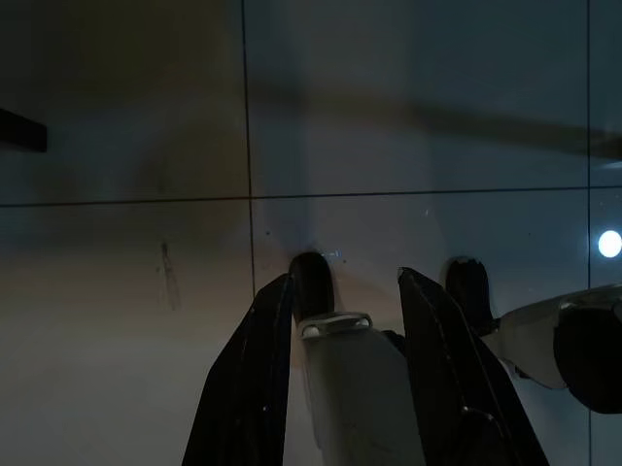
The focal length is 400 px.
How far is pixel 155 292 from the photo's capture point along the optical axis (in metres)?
0.640

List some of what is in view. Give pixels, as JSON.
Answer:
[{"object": "tiled floor", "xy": [408, 108]}]

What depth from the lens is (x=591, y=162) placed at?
71.9 cm

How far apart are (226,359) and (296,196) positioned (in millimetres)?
578

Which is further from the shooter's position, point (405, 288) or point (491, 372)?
point (405, 288)

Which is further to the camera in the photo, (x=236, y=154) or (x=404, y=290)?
(x=236, y=154)

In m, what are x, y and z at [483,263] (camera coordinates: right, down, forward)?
(0.301, 0.054, 0.688)

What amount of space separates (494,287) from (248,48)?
0.587 meters

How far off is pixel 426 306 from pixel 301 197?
570mm

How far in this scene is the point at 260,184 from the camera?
648 millimetres

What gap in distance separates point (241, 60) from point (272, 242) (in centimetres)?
30.3

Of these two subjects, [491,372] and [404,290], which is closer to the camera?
[491,372]

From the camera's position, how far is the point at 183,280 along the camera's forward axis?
0.644 m

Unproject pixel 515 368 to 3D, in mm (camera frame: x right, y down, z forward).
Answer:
(281, 188, 539)

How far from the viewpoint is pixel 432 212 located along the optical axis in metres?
0.674

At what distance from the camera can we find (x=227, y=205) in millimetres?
646

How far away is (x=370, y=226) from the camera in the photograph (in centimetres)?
66.4

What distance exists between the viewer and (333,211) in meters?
0.658
